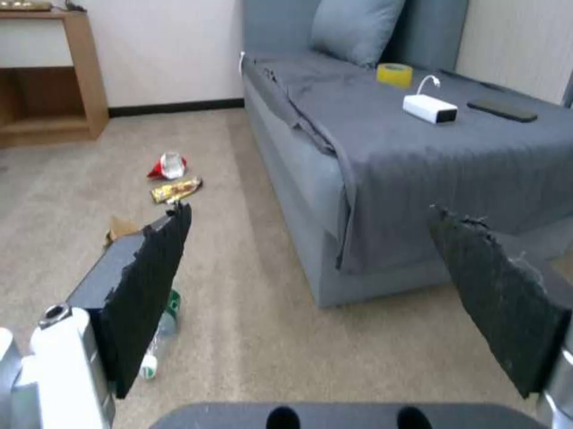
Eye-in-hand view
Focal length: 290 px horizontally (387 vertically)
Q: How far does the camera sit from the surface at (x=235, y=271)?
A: Depth: 81.4 cm.
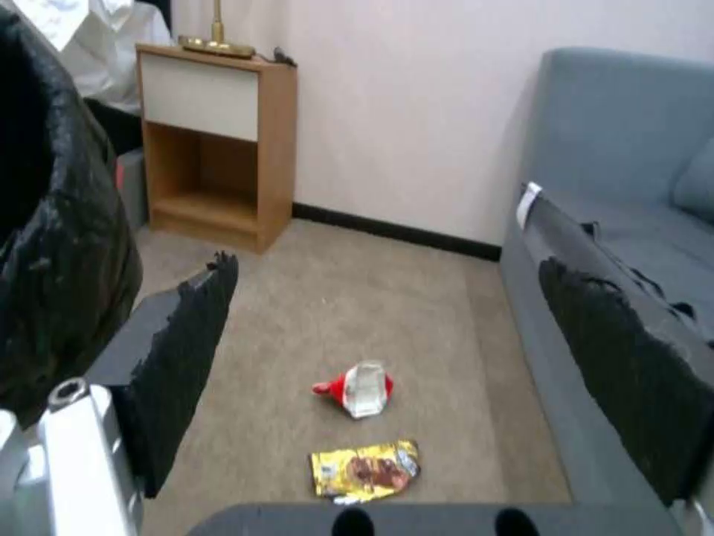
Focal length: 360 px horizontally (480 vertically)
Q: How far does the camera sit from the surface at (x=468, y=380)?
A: Depth: 84.7 cm.
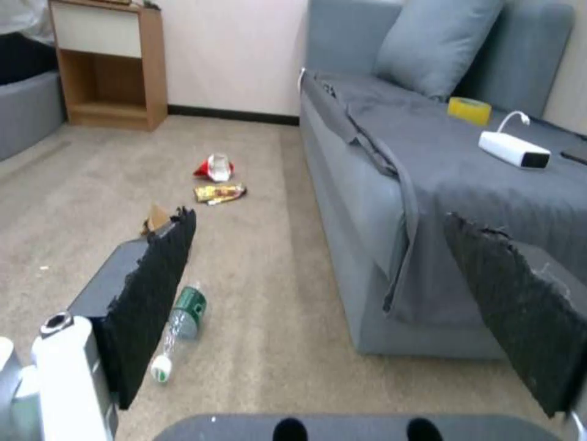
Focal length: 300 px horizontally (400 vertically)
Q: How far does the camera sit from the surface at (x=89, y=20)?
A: Depth: 136.5 cm.
